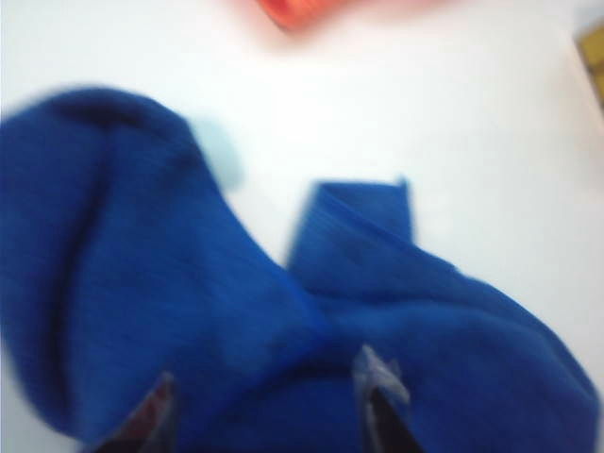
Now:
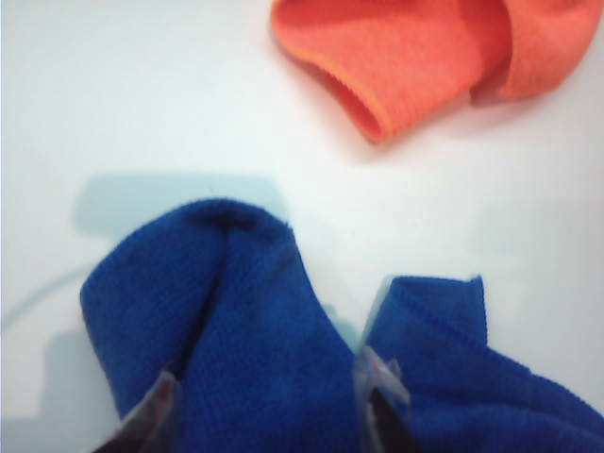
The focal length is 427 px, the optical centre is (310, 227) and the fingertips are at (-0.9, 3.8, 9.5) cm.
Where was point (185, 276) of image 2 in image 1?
[61, 178]
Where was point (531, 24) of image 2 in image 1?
out of view
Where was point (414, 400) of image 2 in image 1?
[339, 303]
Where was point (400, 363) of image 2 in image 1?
[324, 268]
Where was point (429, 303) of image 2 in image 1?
[354, 206]
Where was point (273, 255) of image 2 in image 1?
[168, 154]
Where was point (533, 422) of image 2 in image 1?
[461, 318]
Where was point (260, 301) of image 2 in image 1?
[156, 206]
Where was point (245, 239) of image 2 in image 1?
[132, 135]
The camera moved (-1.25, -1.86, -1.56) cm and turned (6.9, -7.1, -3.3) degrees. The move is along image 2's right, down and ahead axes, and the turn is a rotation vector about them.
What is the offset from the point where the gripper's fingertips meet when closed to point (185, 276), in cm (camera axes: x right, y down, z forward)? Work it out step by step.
In image 1: (61, 178)
Lens distortion: small
Corrected for the turn = (61, 178) rotated by (-6.9, 7.1, 3.3) degrees = (131, 219)
Disparity in y = 219 - 276 = -57 px
Pixels from centre = 219 - 227 = -8 px
Depth = (focal length × move down - pixels from centre × move ahead) / disparity = (427 × (-1.86) - (-8) × (-1.56)) / (-57) = (-794.22 - 12.48) / (-57) = -806.7 / (-57) = 14.2 cm
Right of the camera = (x - centre x) × depth / focal length = (185 - 310) × 14.2 / 427 = -4.2 cm
Down from the camera = (y - centre y) × depth / focal length = (276 - 227) × 14.2 / 427 = 1.6 cm
From the fingertips = (right, down, depth) - fingertips = (-4.2, 1.6, 14.2) - (-0.9, 3.8, 9.5) = (-3.3, -2.2, 4.7) cm
Between the fingers? no
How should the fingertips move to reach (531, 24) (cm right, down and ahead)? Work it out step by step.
In image 1: out of view, so can't triangulate
Depth ≈ 18.2 cm
Right of the camera = (x - centre x) × depth / focal length = (531 - 310) × 18.2 / 427 = 9.4 cm
Down from the camera = (y - centre y) × depth / focal length = (24 - 227) × 18.2 / 427 = -8.7 cm
From the fingertips = (right, down, depth) - fingertips = (9.4, -8.7, 18.2) - (-0.9, 3.8, 9.5) = (10.3, -12.5, 8.7) cm
Between the fingers? no
